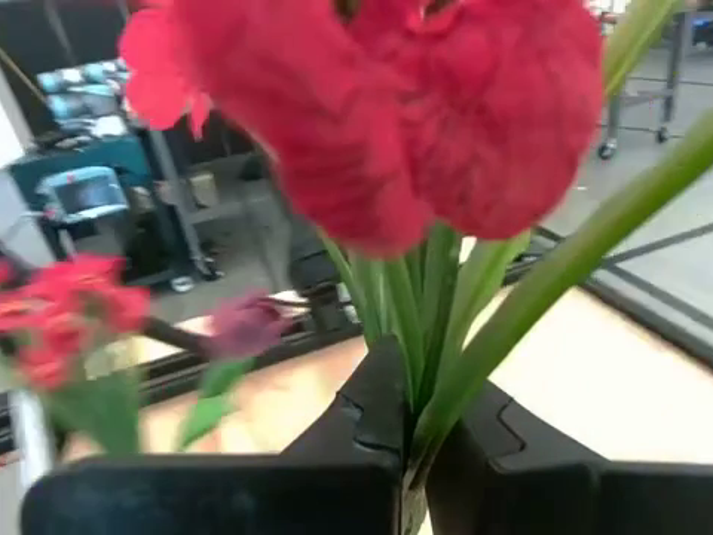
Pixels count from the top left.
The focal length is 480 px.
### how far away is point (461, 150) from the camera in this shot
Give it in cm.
6.4

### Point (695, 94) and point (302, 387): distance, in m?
4.601

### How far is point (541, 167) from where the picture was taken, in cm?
6.4

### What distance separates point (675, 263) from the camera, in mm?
2168

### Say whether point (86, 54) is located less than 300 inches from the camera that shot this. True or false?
true

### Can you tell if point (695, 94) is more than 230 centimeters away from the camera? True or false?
true

